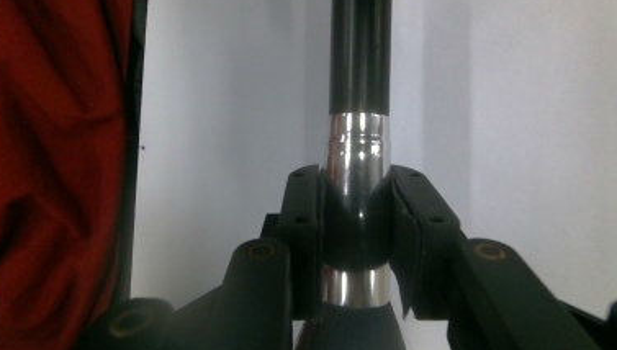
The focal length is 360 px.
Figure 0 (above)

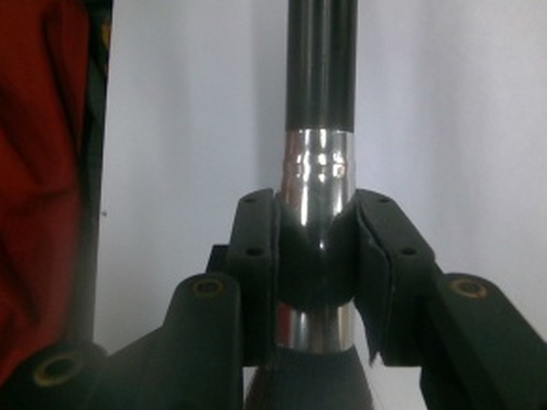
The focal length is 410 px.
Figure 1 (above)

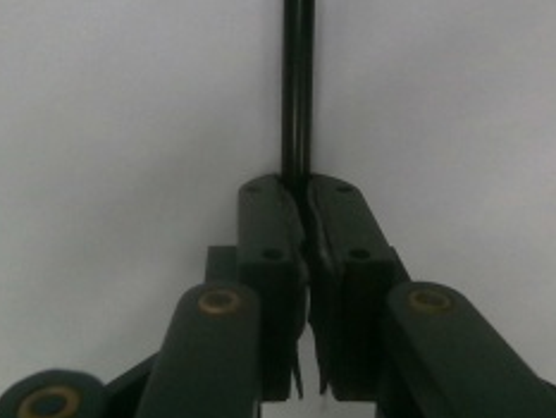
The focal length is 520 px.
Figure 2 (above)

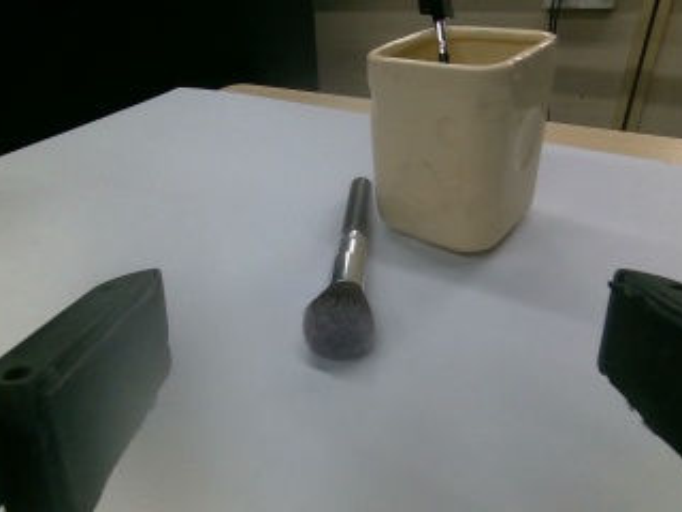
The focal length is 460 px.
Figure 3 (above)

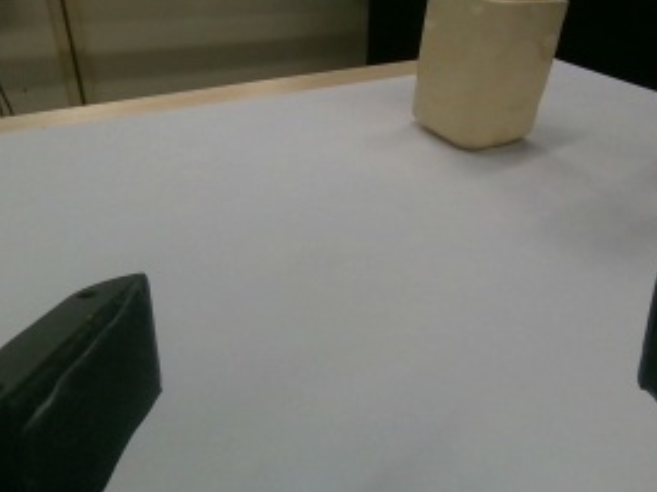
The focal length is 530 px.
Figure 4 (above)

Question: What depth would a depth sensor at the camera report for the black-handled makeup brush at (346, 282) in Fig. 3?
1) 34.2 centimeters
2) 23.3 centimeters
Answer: 2) 23.3 centimeters

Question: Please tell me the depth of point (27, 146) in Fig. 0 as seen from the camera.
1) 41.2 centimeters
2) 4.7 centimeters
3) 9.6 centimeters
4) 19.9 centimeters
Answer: 4) 19.9 centimeters

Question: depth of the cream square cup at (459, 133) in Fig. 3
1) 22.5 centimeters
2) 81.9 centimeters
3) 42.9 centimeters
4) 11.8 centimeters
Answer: 1) 22.5 centimeters

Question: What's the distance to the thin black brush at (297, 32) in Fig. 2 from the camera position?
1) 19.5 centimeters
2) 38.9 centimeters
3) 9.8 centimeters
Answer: 3) 9.8 centimeters

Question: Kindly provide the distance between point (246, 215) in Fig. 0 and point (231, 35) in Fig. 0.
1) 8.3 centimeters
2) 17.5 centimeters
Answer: 1) 8.3 centimeters

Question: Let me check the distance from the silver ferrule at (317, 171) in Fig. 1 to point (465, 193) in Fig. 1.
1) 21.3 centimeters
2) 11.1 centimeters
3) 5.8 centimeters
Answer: 2) 11.1 centimeters

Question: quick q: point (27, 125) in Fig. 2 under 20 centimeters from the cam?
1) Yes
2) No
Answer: 1) Yes

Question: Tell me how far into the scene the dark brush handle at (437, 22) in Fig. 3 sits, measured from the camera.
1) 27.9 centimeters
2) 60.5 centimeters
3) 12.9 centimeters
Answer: 1) 27.9 centimeters

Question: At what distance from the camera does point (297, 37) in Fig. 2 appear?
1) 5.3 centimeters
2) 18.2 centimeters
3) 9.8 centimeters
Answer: 3) 9.8 centimeters

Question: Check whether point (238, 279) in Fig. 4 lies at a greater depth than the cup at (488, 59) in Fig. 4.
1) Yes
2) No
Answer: 2) No

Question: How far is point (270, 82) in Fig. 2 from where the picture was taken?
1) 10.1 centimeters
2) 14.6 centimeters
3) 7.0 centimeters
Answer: 1) 10.1 centimeters

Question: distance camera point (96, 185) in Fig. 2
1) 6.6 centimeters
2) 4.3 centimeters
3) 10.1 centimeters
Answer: 3) 10.1 centimeters

